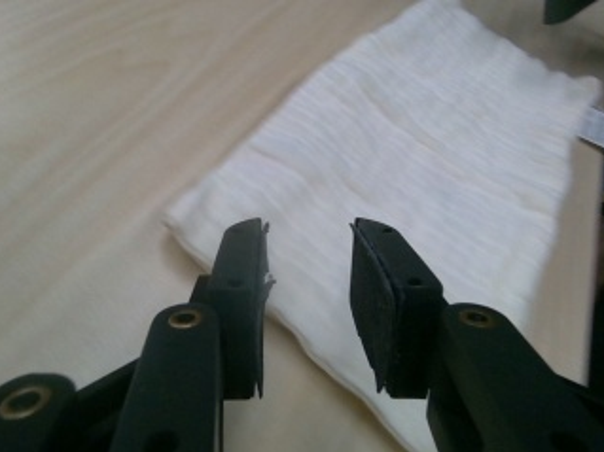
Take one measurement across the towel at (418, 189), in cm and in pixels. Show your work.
Actual size ≈ 15.0 cm
Edges: (302, 85), (532, 292)
Size in pixels = sqrt((532 - 302)^2 + (292 - 85)^2) = 309 px
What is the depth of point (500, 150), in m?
0.242
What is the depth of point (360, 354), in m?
0.149
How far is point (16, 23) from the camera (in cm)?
19.7
